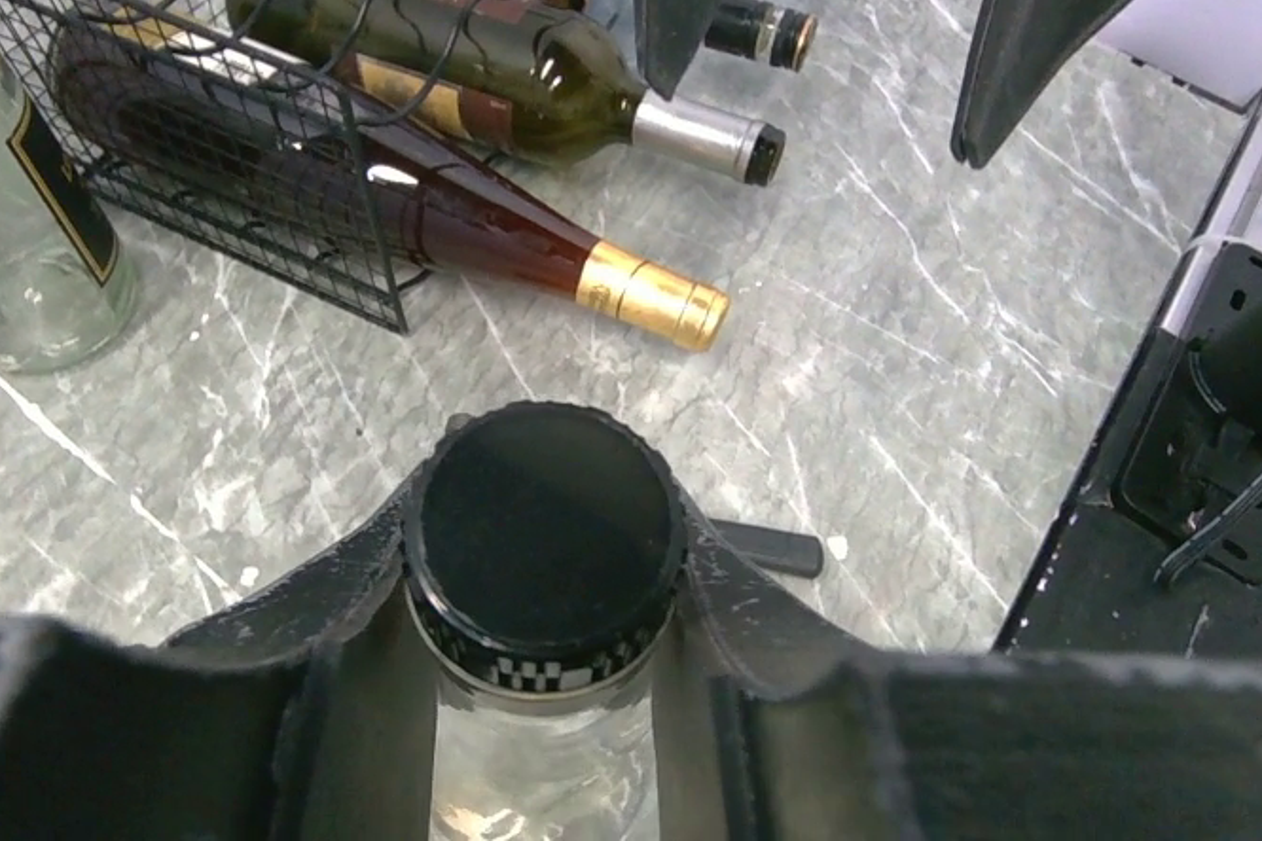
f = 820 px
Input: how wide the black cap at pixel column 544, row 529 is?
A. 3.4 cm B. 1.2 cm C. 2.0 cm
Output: A. 3.4 cm
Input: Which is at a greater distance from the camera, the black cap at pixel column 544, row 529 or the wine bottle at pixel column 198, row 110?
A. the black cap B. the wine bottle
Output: B. the wine bottle
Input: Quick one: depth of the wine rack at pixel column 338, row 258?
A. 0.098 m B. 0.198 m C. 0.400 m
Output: C. 0.400 m
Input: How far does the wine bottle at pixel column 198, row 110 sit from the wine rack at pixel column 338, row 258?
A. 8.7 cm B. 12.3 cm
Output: A. 8.7 cm
